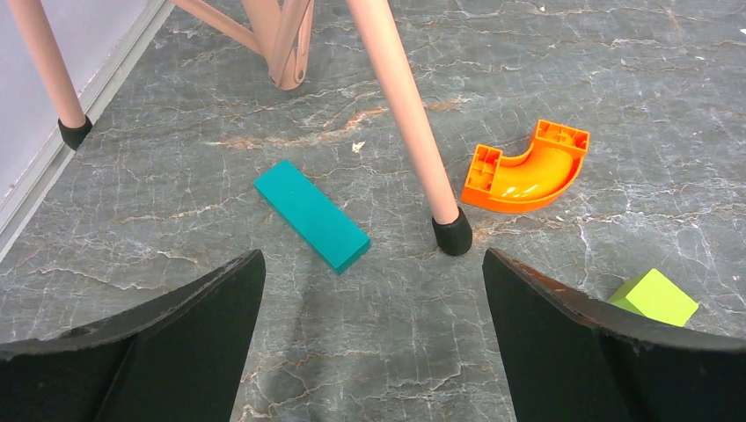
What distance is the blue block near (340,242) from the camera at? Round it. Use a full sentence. The distance between the lens and the blue block near (340,242) is 21 centimeters.
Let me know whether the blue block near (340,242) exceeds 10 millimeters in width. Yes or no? yes
